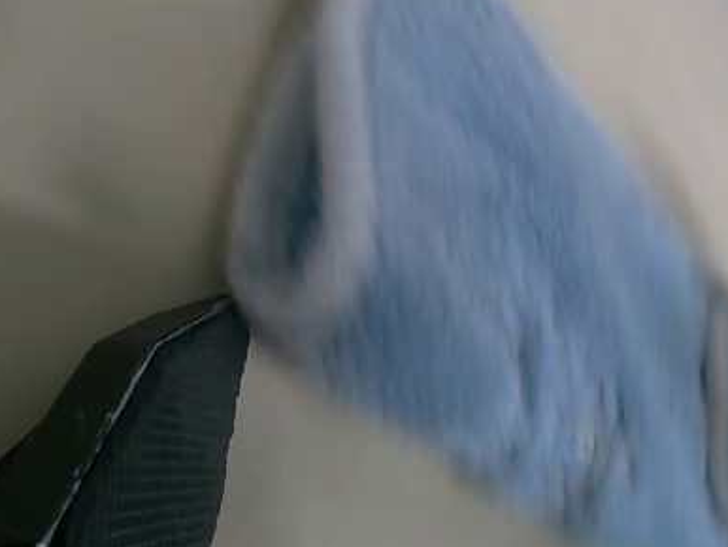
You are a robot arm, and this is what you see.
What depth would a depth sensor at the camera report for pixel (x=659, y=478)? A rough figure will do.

175 millimetres.

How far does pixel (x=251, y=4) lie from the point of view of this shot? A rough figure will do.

111 millimetres.

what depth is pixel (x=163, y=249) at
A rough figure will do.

94 millimetres.

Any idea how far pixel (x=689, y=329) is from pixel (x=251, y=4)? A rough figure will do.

176 millimetres.

